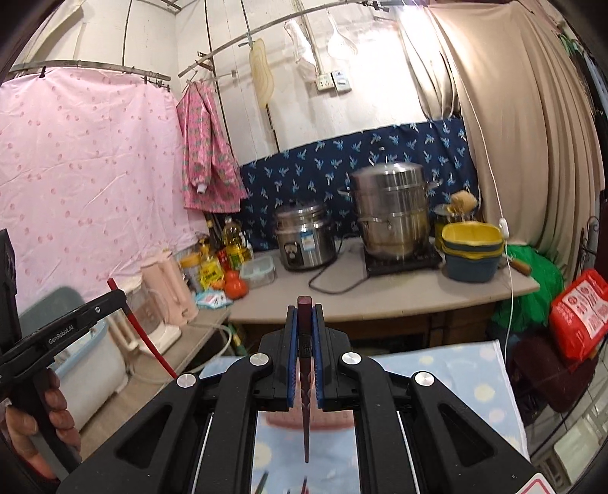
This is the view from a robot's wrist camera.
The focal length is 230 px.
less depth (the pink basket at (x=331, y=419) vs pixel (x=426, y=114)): pink basket at (x=331, y=419)
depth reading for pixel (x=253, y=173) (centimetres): 116.0
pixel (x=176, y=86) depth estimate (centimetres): 98.0
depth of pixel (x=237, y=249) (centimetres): 107.6
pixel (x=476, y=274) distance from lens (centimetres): 57.9
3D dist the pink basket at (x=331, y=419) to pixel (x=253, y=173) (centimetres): 113.5
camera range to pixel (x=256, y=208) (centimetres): 124.9
